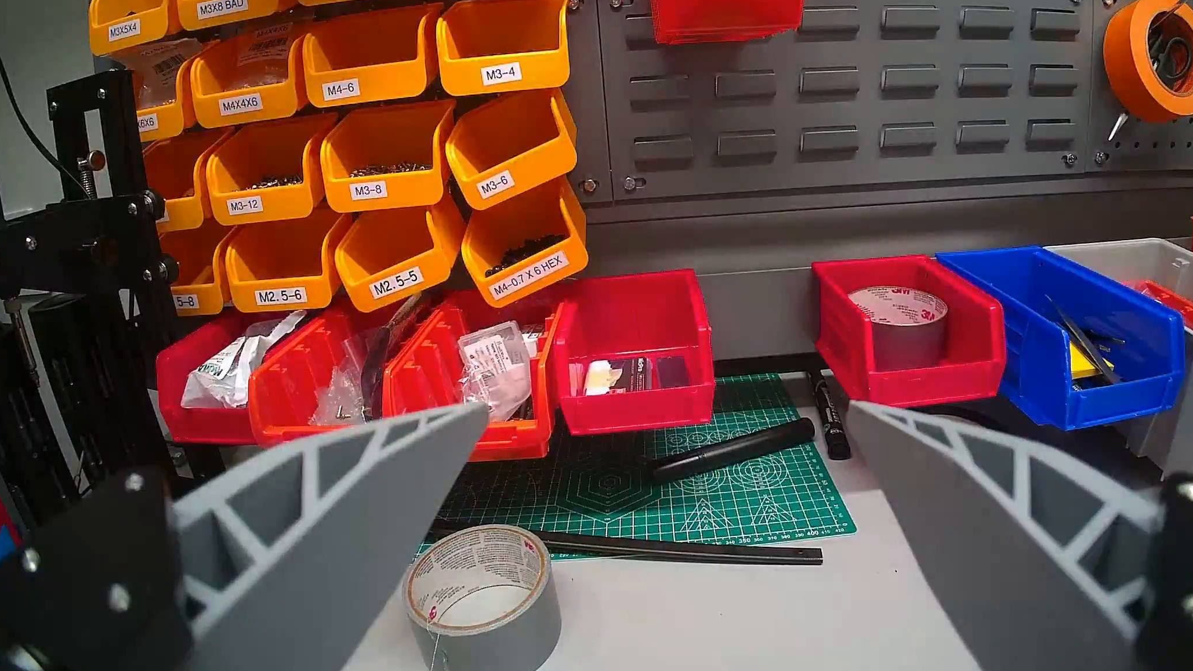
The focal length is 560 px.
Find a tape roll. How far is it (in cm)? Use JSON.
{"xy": [477, 594], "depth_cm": 34.5}
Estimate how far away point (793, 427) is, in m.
0.509
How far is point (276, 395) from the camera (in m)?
0.357
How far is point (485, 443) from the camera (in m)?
0.346
